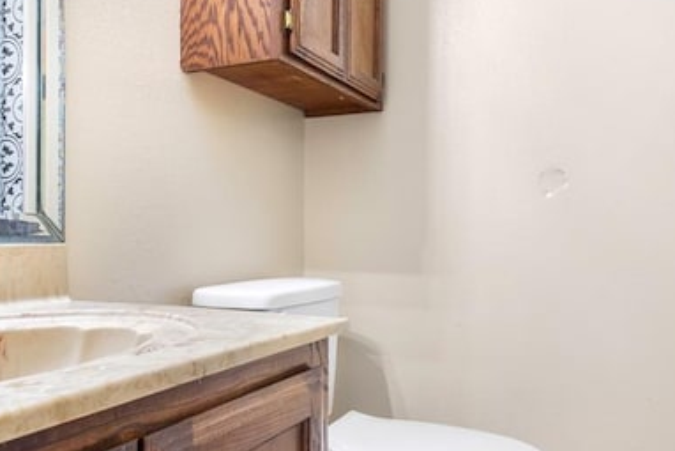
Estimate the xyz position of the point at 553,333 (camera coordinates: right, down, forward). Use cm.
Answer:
(55, 28, 159)

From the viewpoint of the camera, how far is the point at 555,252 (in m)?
1.59

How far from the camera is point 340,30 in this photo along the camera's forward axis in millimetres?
1497

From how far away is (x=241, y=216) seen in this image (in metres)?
1.56

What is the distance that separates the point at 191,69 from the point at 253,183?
0.39m

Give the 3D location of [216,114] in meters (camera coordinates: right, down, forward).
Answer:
(-0.29, -0.27, 1.46)

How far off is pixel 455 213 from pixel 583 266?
35 cm

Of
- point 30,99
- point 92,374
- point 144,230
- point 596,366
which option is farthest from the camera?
point 596,366

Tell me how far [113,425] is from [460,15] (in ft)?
5.01

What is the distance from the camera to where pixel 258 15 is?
127 centimetres

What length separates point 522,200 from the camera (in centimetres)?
163

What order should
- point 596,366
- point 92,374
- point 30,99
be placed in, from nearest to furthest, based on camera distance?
point 92,374 < point 30,99 < point 596,366

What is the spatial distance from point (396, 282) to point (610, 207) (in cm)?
59

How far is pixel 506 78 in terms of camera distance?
1.66 m

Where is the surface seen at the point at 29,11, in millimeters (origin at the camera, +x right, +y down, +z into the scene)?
(-524, -362, 1011)

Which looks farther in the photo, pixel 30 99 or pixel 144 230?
pixel 144 230

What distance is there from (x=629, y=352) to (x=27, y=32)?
1486 mm

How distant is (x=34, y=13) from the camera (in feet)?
3.34

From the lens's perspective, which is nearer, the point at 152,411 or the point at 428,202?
the point at 152,411

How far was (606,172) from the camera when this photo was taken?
156 cm

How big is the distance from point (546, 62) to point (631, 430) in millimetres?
947

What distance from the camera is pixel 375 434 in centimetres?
138
